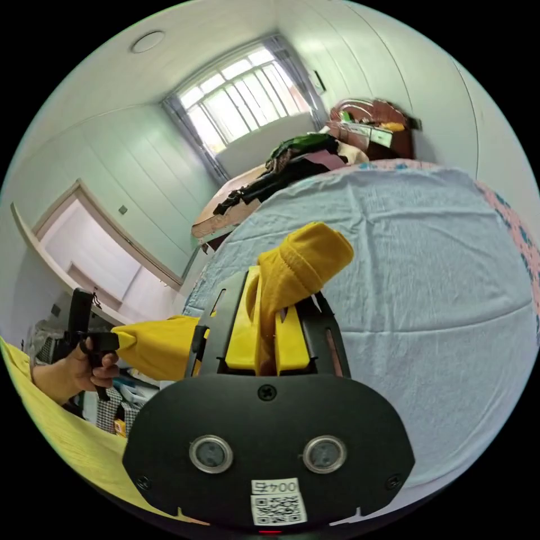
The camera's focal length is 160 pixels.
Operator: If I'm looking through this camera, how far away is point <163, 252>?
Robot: 2.02 metres or so.
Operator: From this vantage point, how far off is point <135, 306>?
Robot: Roughly 2.15 metres from the viewpoint.
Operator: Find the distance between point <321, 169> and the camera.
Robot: 1.21 metres or so.
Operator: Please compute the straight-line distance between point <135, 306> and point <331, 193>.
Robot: About 3.22 metres.
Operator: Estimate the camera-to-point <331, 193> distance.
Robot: Its depth is about 0.51 metres.
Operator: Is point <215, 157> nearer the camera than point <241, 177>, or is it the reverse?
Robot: Going with point <241, 177>.
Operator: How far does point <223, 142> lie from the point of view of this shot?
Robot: That's 2.50 metres.
